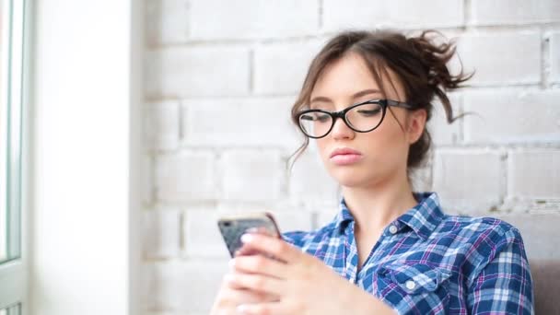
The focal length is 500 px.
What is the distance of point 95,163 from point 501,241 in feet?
2.61

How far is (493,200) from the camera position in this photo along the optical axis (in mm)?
987

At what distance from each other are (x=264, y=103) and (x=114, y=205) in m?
0.39

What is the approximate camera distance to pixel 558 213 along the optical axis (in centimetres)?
96

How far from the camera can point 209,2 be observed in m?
1.12

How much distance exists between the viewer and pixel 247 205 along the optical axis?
1098 millimetres

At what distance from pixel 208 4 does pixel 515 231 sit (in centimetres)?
78

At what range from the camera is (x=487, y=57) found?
987 mm

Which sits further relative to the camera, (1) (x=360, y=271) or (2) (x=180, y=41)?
(2) (x=180, y=41)

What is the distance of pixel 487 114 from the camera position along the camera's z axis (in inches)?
38.9

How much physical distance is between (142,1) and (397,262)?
797mm

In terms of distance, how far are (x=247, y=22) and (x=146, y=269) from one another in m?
0.60

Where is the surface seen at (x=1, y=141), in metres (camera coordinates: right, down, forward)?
(-0.57, -0.03, 1.02)

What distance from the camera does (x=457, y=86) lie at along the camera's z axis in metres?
0.89

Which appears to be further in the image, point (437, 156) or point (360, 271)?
point (437, 156)

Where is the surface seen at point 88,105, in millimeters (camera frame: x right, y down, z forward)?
(-405, -110, 1061)

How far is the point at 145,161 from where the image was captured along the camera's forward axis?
1.14 m

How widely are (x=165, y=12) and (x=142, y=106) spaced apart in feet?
0.72

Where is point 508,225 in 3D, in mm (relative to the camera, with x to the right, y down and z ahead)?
(361, 107, 788)

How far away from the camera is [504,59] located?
98 centimetres

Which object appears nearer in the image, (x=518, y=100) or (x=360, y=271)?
(x=360, y=271)
